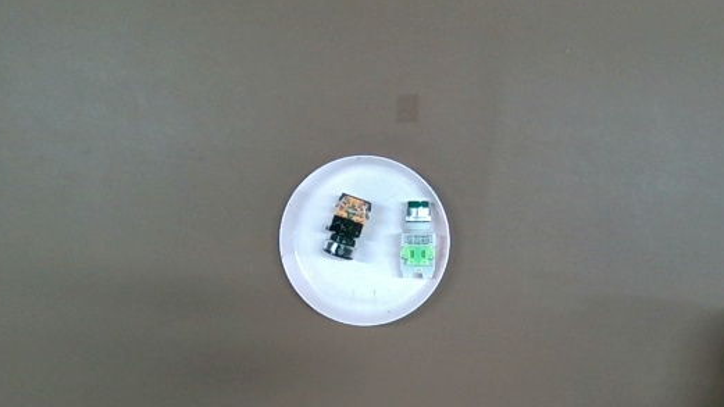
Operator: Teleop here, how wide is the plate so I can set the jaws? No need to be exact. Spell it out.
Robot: Nineteen centimetres.
